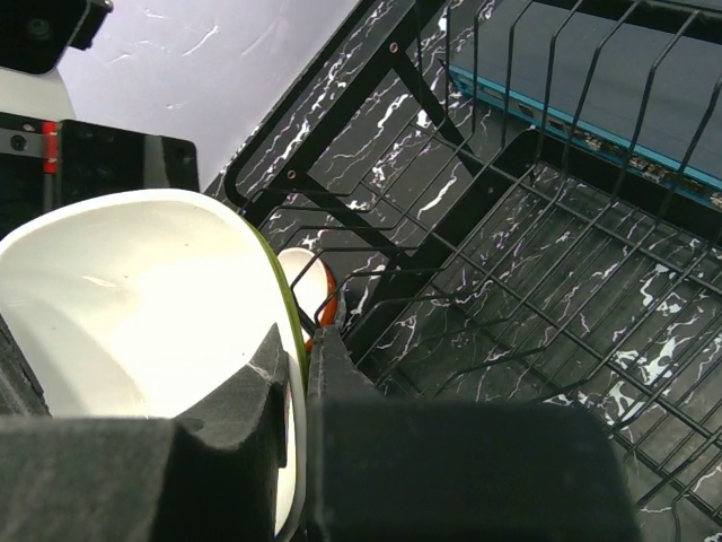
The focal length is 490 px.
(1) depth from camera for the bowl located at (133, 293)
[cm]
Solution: 15cm or so.
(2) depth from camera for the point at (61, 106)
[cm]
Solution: 19cm or so.
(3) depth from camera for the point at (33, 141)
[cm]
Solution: 17cm or so.
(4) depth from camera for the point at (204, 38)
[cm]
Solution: 63cm or so.
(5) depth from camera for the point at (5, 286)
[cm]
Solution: 13cm or so.
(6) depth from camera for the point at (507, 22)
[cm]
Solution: 51cm or so.
